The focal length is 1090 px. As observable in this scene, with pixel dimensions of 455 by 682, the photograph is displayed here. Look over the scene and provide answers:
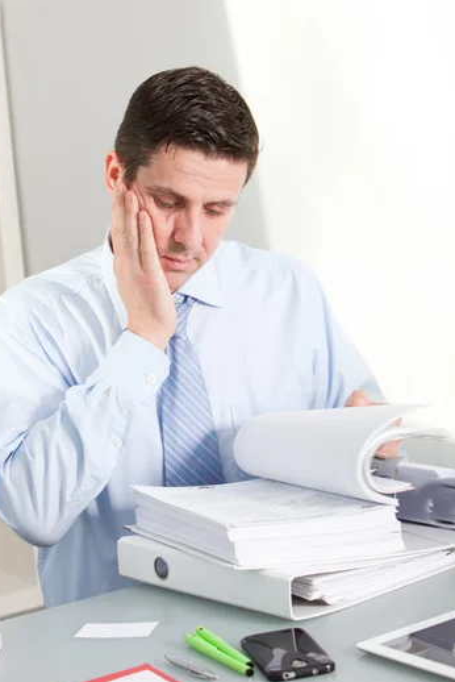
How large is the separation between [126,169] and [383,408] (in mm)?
586

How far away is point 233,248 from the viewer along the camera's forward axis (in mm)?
2056

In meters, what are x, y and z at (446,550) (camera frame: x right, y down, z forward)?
(0.29, 0.28, 1.47)

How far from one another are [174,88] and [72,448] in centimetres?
58

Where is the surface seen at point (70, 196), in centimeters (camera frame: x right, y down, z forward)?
(-45, -42, 315)

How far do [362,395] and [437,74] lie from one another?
0.66 meters

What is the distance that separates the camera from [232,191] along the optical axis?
171 centimetres

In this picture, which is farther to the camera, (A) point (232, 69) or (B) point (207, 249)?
(A) point (232, 69)

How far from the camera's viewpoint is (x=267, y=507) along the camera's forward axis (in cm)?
141

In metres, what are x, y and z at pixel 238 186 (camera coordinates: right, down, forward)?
(0.02, -0.24, 1.73)

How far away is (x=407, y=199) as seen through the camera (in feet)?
6.95

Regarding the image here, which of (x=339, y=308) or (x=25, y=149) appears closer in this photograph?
(x=339, y=308)

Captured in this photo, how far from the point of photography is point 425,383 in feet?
7.01

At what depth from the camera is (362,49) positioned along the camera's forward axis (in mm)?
2166

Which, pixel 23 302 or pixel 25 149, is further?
pixel 25 149

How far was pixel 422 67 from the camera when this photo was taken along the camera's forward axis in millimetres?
2041

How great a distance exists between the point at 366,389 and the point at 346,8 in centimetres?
78

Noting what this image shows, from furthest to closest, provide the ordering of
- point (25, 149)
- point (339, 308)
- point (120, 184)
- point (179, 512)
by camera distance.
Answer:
point (25, 149), point (339, 308), point (120, 184), point (179, 512)

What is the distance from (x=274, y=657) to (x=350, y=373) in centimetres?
95

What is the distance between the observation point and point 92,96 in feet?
9.83

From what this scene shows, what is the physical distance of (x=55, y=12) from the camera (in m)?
3.11

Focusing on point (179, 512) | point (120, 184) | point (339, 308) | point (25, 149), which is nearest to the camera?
point (179, 512)

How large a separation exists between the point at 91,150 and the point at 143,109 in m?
1.34
